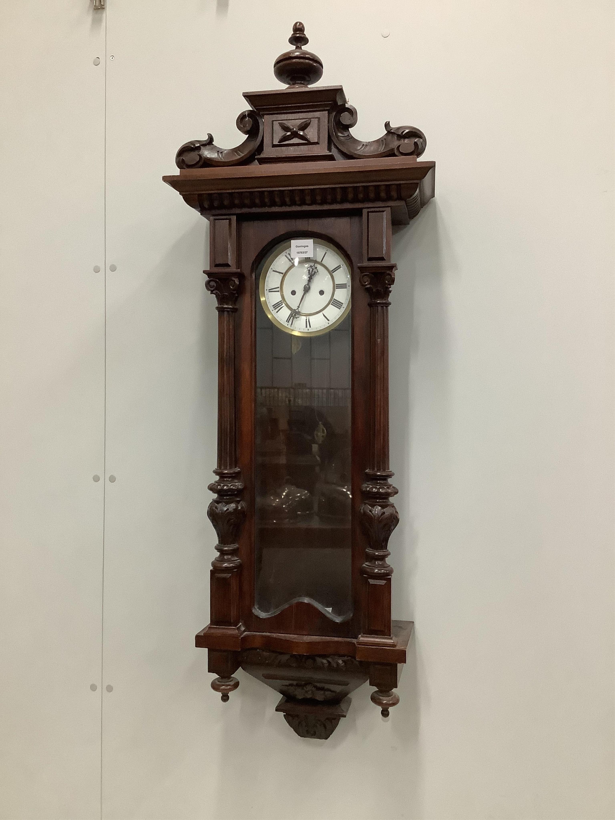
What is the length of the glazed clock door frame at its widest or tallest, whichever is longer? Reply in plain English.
Probably 0.73 m.
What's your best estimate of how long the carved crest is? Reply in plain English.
I'd say 0.41 m.
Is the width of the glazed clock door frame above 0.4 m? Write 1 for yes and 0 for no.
0
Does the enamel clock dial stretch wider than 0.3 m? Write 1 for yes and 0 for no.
0
